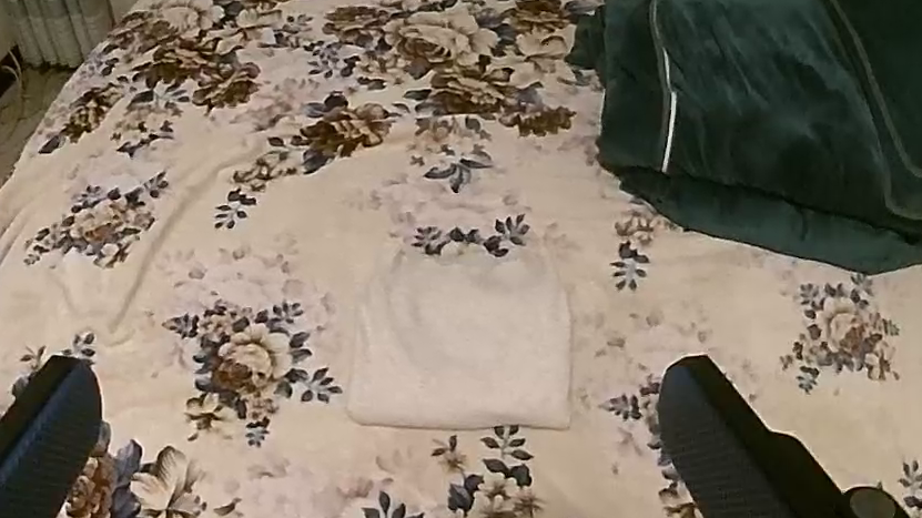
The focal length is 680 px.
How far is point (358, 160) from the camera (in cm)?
106.6
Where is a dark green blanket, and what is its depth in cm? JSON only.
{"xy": [837, 97], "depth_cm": 86.3}
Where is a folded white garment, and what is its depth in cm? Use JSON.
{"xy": [459, 346], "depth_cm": 81.8}
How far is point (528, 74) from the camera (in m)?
1.197
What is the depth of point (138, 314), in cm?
85.8
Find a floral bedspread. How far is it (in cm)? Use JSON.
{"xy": [260, 119], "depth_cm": 114.4}
